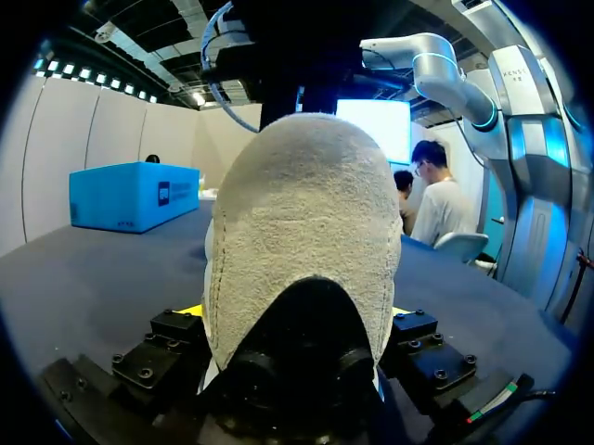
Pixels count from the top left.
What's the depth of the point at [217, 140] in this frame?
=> The point at [217, 140] sits about 228.8 cm away.
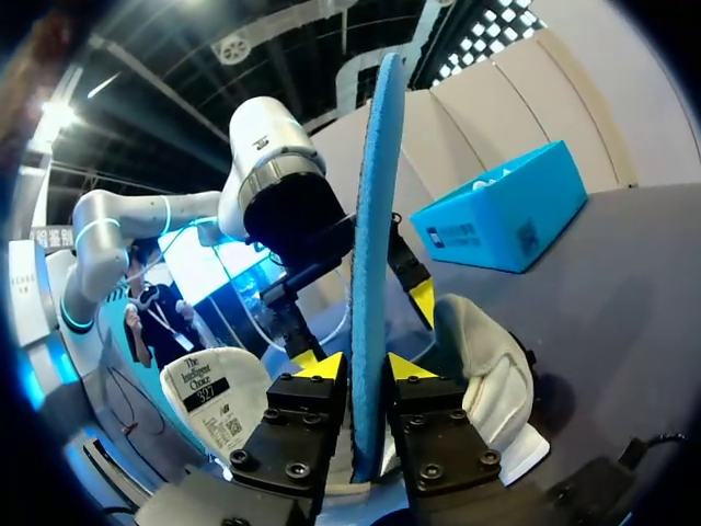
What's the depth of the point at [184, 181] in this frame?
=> The point at [184, 181] sits about 404.8 cm away.
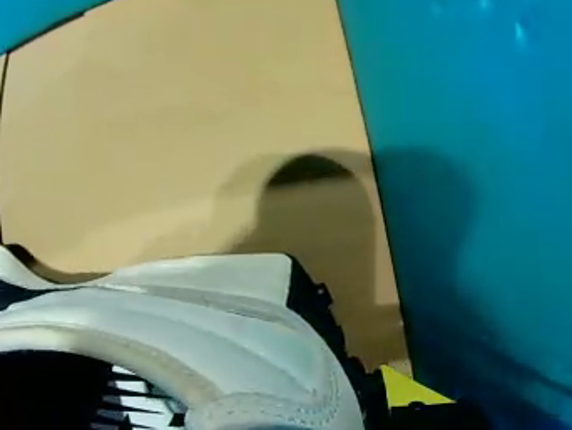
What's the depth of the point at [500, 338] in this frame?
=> The point at [500, 338] sits about 7.4 cm away.
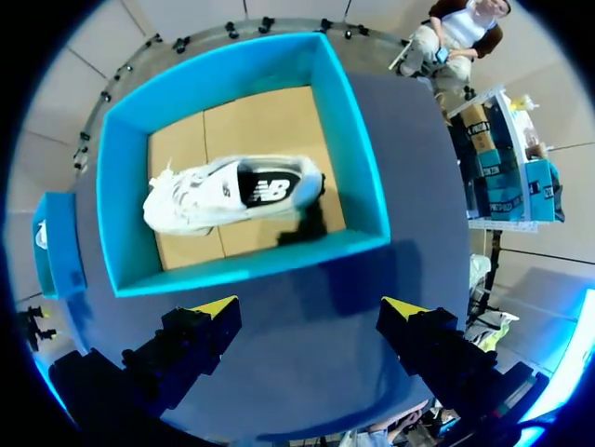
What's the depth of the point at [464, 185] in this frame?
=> The point at [464, 185] sits about 100.8 cm away.
